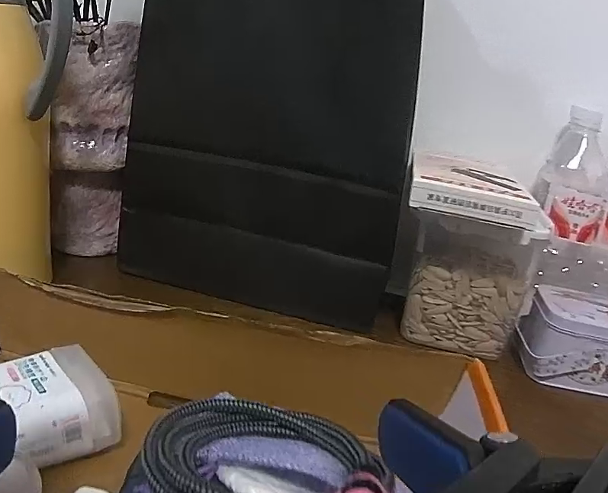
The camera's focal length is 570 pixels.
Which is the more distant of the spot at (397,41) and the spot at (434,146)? spot at (434,146)
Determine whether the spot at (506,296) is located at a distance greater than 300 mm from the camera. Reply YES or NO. YES.
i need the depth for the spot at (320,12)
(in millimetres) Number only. 436
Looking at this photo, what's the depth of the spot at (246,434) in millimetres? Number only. 216
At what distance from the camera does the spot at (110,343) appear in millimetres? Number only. 337
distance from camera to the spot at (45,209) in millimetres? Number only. 447
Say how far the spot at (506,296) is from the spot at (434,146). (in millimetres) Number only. 175
